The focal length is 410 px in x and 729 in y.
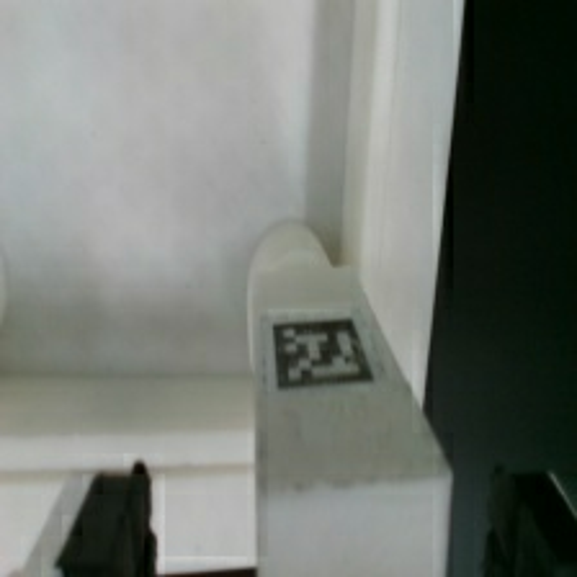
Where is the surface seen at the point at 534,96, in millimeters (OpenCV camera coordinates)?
(96, -42, 162)

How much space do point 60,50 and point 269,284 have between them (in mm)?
82

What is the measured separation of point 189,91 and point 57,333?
0.220ft

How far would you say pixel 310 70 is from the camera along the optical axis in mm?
145

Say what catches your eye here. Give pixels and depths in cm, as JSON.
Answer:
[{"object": "leg", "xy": [331, 387], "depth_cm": 8.0}]

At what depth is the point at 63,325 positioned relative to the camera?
14.4 cm

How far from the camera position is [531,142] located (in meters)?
0.17

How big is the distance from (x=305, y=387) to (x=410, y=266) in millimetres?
66

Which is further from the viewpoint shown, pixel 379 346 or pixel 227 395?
pixel 227 395

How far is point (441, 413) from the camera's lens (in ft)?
0.59

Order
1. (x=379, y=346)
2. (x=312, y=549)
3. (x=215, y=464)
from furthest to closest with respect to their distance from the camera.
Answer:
(x=215, y=464)
(x=379, y=346)
(x=312, y=549)

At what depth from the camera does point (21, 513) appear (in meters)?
0.12

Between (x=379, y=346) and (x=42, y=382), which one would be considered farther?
(x=42, y=382)

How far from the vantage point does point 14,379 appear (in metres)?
0.14

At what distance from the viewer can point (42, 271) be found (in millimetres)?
141

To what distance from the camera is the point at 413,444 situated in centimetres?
6.9

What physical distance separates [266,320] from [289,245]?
43mm

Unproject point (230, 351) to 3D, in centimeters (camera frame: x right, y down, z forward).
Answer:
(-2.4, 1.5, 15.6)
